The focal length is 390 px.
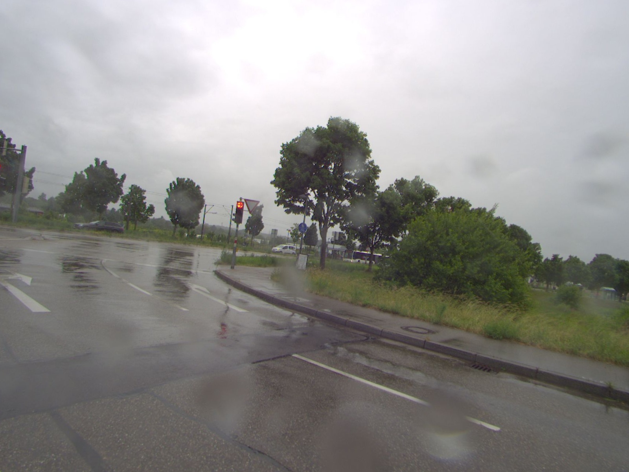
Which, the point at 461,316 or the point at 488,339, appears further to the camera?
the point at 461,316

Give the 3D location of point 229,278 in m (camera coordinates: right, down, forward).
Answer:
(-3.21, 1.56, 14.78)

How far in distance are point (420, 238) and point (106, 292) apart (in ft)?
47.5

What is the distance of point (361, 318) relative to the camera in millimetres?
9353

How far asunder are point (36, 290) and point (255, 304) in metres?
4.70

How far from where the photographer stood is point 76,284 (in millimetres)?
9232

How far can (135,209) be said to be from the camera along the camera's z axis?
67.0 metres

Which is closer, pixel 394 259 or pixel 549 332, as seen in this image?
pixel 549 332

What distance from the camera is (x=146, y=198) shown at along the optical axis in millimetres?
67750

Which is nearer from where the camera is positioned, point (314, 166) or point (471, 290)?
point (471, 290)

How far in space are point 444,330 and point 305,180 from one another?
15.5 meters

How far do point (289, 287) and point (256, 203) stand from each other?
7.88 meters

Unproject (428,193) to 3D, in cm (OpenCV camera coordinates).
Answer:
(1122, -403, 3808)

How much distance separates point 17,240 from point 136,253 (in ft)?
17.2

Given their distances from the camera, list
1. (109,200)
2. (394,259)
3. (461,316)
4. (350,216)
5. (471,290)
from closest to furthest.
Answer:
(461,316)
(471,290)
(394,259)
(350,216)
(109,200)

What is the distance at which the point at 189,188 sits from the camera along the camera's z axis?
5810 centimetres

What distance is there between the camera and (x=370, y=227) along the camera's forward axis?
31.9 metres

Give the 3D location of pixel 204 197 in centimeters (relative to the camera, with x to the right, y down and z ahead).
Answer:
(-1673, -568, 5961)

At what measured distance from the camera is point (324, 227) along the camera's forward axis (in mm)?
26056

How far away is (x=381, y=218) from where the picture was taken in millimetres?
31507

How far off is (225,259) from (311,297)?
12431 mm

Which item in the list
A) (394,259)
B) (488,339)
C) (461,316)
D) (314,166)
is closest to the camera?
(488,339)

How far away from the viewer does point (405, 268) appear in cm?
2025
